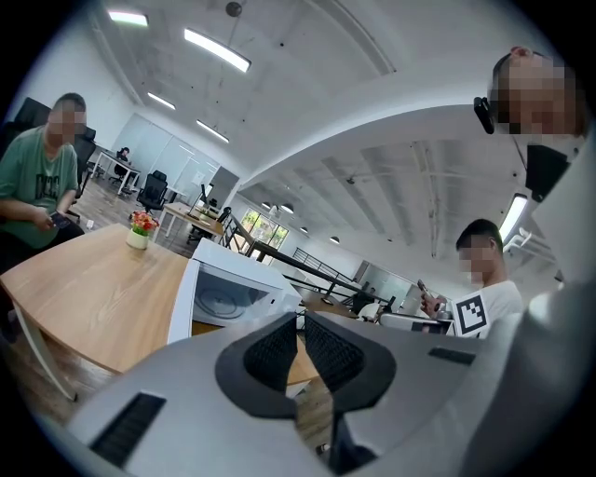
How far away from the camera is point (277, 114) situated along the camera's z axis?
239.3 centimetres

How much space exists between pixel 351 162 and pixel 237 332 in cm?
355.7

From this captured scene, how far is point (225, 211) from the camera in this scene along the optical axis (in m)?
2.840

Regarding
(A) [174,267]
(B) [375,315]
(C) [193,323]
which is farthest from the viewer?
(B) [375,315]

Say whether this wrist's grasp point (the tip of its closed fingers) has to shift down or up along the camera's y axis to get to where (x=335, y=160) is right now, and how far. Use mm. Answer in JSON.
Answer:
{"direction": "up", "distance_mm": 1991}

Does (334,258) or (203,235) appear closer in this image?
(203,235)

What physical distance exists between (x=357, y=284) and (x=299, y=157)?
17.039ft

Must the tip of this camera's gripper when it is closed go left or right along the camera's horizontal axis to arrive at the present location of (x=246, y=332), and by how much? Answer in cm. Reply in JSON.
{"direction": "left", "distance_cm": 3.9}

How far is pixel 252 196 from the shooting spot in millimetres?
5900

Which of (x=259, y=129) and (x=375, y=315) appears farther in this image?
(x=259, y=129)

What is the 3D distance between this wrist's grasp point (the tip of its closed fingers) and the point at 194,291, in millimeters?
265

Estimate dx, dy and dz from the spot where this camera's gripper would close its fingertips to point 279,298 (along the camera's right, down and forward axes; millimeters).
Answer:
(-89, 185, 439)

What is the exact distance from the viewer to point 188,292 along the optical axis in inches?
8.98

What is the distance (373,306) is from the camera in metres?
2.250

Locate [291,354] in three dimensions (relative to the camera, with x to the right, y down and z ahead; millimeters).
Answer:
(-6, 87, 90)

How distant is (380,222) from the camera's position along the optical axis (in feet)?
14.583

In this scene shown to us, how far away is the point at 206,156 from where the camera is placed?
3.758 meters

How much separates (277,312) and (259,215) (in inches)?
226.73

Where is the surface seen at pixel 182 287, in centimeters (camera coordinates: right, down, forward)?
(-23.9, 9.5, 22.9)

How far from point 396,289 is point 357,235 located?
2.766 meters

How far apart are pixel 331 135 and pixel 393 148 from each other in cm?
173.5

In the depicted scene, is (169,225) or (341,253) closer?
(169,225)

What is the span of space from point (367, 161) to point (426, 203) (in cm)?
158.0

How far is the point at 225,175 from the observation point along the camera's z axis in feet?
14.546

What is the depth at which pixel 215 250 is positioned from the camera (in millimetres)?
533

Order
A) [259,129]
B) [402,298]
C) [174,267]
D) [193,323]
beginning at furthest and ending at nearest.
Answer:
1. [402,298]
2. [259,129]
3. [174,267]
4. [193,323]

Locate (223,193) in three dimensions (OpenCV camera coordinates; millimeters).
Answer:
(-2788, -1721, 4606)
